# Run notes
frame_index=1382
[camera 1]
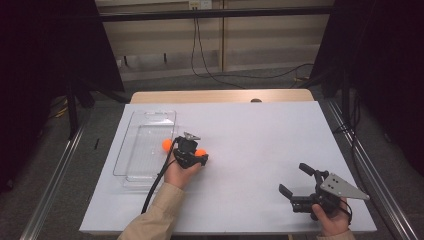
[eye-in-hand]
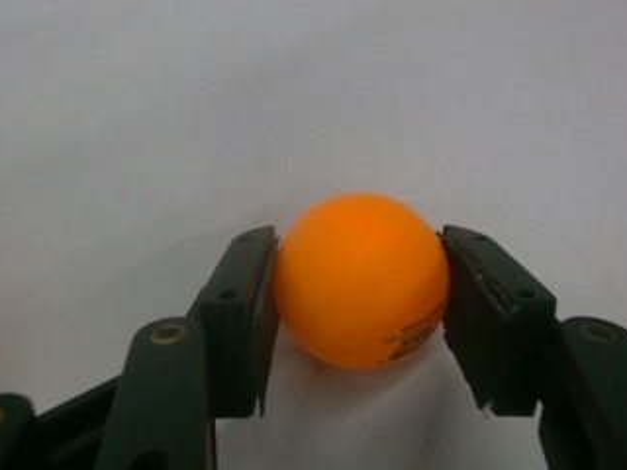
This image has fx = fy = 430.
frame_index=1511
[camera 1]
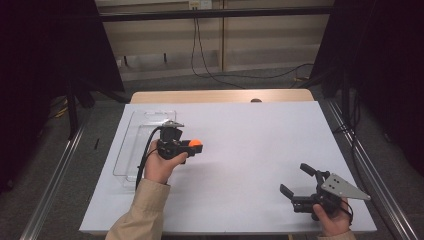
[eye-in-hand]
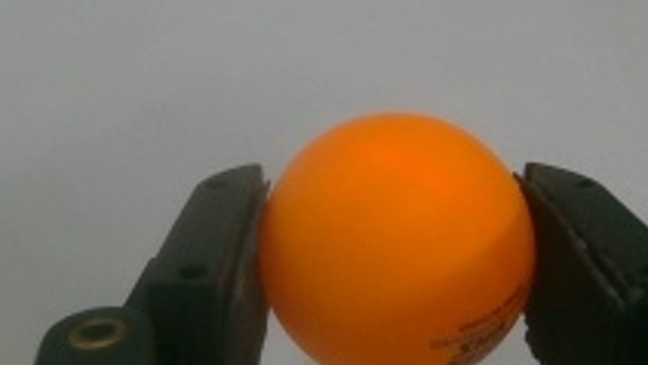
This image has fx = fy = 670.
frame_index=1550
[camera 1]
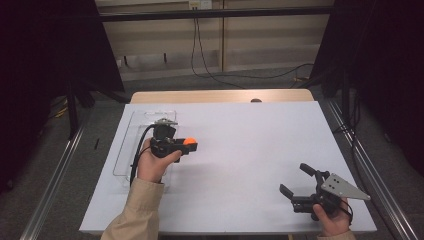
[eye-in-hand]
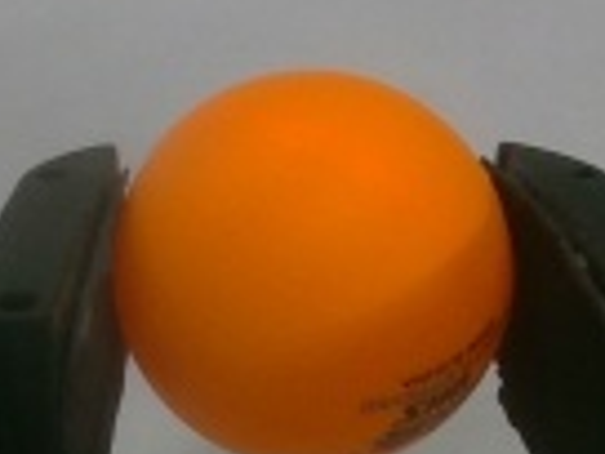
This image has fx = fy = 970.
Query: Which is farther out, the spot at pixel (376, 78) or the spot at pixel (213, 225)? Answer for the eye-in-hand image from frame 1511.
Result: the spot at pixel (376, 78)
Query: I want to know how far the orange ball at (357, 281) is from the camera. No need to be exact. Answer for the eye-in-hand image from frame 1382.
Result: 72 mm
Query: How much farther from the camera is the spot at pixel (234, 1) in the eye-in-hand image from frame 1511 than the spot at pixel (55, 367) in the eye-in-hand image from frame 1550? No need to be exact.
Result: 170 mm
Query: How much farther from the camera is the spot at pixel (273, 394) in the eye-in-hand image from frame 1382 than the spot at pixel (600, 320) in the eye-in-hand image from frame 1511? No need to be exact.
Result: 35 mm
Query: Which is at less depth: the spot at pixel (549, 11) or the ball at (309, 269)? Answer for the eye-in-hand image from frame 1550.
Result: the ball at (309, 269)
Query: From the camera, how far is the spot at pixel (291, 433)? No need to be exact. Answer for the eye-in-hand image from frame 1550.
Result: 83 mm
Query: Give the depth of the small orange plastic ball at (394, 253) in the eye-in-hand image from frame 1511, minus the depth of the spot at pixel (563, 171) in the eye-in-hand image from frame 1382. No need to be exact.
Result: -65 mm
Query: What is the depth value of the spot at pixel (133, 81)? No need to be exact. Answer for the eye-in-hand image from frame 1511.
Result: 215 mm
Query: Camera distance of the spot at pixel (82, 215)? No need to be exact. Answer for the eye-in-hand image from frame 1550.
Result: 87 mm
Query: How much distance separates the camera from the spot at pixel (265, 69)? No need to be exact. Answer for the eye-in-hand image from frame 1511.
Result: 231 mm
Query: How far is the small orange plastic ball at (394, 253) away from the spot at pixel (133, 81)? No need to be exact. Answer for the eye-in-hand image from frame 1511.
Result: 161 mm
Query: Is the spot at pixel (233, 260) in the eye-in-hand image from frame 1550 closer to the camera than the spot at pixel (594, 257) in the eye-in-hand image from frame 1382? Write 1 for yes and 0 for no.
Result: 1
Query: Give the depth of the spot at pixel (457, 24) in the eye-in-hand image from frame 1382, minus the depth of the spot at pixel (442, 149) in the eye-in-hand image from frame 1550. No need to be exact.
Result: 81 mm
